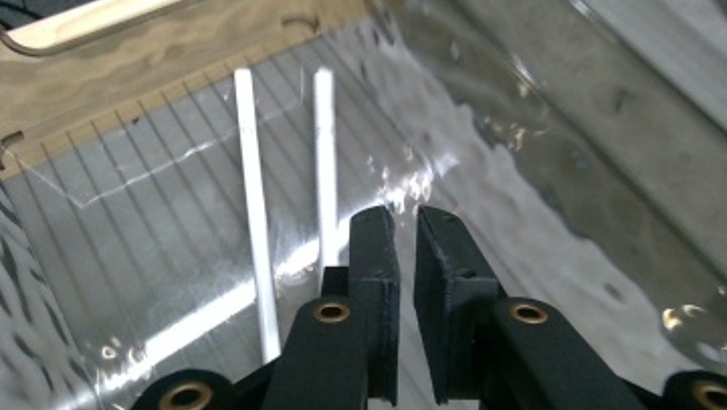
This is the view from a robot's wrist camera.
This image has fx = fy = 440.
Q: Tell me the distance from the camera to the surface at 412,160. Report lengths in mm. Digits only.
A: 192
Q: Distance of the surface at 154,144 from the lens (mm)? Digits only.
A: 183
Q: For the surface at 91,75 and the surface at 118,346, which is farther from the camera?
A: surface at 91,75
Q: Which one is closer to the lens, the surface at 616,196 or the surface at 35,271, in this image?
A: surface at 35,271
